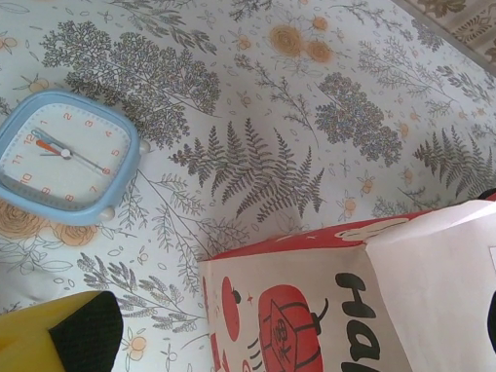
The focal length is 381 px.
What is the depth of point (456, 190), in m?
0.489
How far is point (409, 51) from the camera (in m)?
0.513
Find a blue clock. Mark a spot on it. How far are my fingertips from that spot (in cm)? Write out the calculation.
Where the fingertips would meet: at (303, 307), depth ≈ 9.4 cm
Blue clock: at (59, 168), depth ≈ 27.8 cm
Ahead = object depth - fingertip depth = 27.8 - 9.4 = 18.4 cm
Right of the fingertips ≈ -17.7 cm
Down from the fingertips ≈ -3.4 cm
Straight-line distance = √(ahead² + right² + down²) = √(18.4² + (-17.7)² + (-3.4)²) = 25.8 cm
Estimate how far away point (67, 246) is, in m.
0.296
